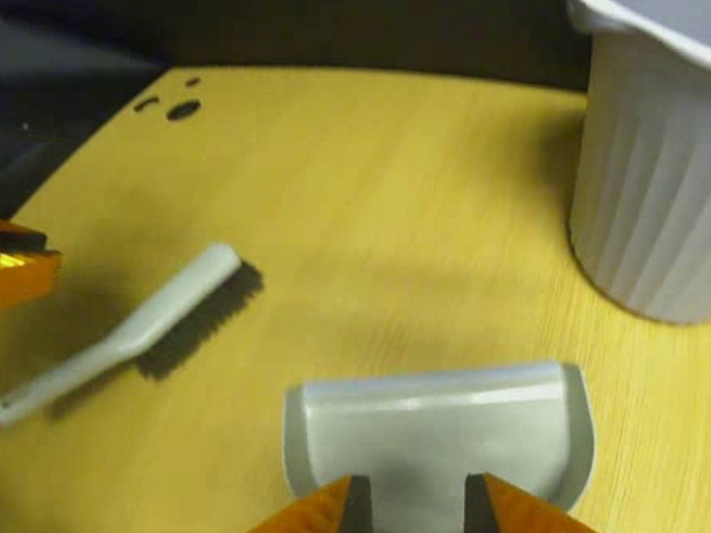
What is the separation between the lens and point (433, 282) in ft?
1.29

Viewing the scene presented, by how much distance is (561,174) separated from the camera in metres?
0.46

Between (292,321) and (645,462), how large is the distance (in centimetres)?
28.0

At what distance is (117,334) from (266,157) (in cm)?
28.7

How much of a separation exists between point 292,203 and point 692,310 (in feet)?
1.20

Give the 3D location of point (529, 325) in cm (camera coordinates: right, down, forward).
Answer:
(12.7, 4.9, 35.1)

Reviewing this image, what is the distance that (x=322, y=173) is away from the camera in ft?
1.66

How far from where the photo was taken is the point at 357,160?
20.22 inches

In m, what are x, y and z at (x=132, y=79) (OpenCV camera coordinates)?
(-0.403, -0.369, 0.778)

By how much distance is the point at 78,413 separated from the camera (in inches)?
13.99

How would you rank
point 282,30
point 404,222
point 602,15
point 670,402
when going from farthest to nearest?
point 282,30 > point 404,222 > point 670,402 > point 602,15

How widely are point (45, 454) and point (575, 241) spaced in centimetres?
47.6

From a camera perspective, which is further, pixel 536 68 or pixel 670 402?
pixel 536 68

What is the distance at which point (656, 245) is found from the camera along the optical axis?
27.7 cm

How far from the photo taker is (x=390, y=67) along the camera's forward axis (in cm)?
62.9

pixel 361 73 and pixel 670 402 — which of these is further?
pixel 361 73

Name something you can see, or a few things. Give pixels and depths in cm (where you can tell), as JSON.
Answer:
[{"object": "grey dustpan", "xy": [433, 446]}, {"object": "broom", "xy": [125, 331], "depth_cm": 34.4}, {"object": "ribbed pale bin", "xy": [710, 147], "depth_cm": 20.1}]

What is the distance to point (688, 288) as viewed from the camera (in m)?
0.28
